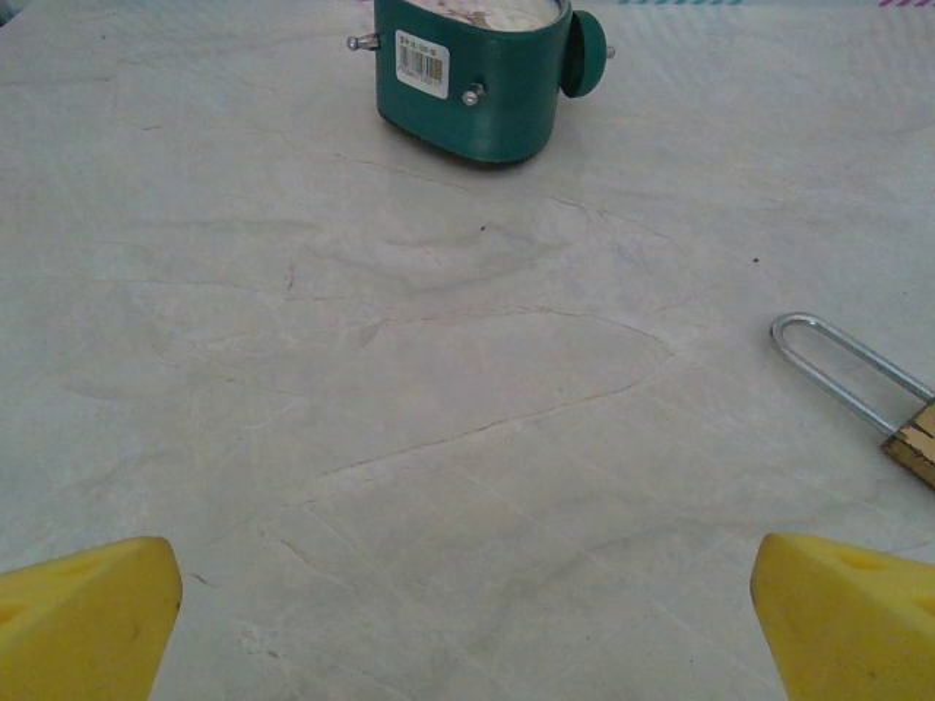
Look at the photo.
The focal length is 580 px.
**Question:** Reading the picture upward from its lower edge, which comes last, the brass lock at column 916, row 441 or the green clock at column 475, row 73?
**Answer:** the green clock

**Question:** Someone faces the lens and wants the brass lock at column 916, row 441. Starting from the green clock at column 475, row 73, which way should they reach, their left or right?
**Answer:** left

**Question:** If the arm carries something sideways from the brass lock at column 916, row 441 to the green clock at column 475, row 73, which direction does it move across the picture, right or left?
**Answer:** left

